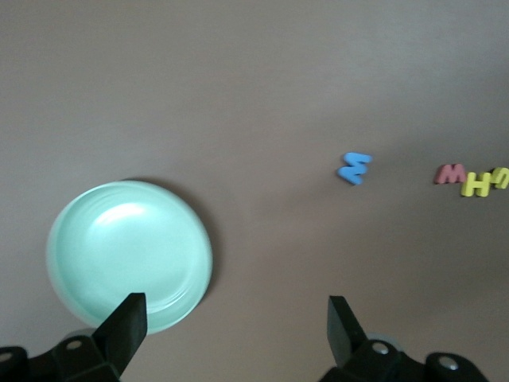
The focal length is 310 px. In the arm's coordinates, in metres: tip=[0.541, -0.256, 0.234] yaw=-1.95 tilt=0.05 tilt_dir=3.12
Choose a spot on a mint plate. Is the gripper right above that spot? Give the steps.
Mint plate: pixel (130, 253)
Going straight down, the gripper lands at: (245, 216)
Gap right in the image: about -0.153 m
Gap up in the image: about -0.045 m
Image right, in the arm's axes = (cos(yaw), sin(yaw)) = (cos(-1.95), sin(-1.95)) = (-0.370, -0.929)
Image up, in the arm's axes = (-sin(yaw), cos(yaw)) = (0.929, -0.370)
Move = gap right * image right + gap up * image up = -0.153 * (-0.370, -0.929) + (-0.045) * (0.929, -0.370) = (0.015, 0.159) m
Target = tip + move = (0.541, -0.256) + (0.015, 0.159) = (0.556, -0.097) m
Distance to move = sqrt(0.015^2 + 0.159^2) = 0.160 m
Lined up (within 0.02 m)? 0.160 >= 0.02, so no
